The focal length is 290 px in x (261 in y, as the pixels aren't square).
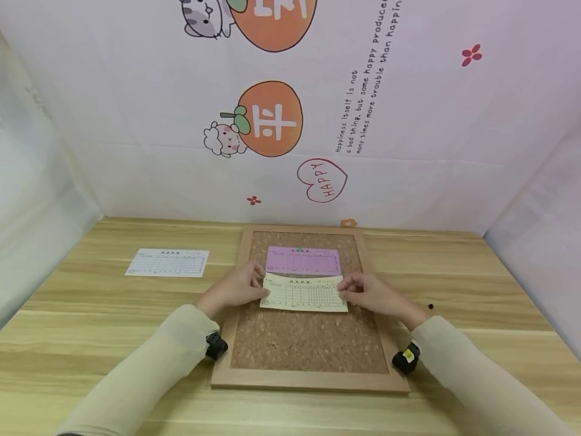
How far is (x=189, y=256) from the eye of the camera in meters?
0.653

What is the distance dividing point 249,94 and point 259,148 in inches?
4.59

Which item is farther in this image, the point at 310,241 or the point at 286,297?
the point at 310,241

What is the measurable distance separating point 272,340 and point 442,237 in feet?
1.750

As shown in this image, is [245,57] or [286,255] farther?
[286,255]

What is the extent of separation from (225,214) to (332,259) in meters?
0.298

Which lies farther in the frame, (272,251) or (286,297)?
(272,251)

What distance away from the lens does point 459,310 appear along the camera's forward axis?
22.66 inches

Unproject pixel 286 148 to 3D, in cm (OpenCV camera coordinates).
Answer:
(-0.9, -15.6, 58.0)

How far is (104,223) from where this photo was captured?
0.740 meters

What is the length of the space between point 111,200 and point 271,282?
1.563 ft

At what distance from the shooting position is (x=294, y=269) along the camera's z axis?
0.621 m

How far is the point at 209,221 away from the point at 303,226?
24.7 cm

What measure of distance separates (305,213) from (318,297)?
0.249 m

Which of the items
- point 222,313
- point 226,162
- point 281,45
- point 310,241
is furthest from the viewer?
point 310,241

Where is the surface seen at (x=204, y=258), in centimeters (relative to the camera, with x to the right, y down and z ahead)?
(-19.7, 10.3, 65.0)

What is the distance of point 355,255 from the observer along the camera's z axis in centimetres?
66.7

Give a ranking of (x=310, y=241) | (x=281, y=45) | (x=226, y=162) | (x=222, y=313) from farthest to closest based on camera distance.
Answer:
(x=310, y=241)
(x=226, y=162)
(x=222, y=313)
(x=281, y=45)

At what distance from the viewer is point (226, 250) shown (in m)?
0.678

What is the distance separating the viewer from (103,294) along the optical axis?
0.564 m

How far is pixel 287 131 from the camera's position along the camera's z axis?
55.4 cm

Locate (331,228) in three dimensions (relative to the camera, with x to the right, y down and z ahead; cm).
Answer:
(10.5, 2.9, 74.5)

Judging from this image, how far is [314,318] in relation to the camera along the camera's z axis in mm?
529
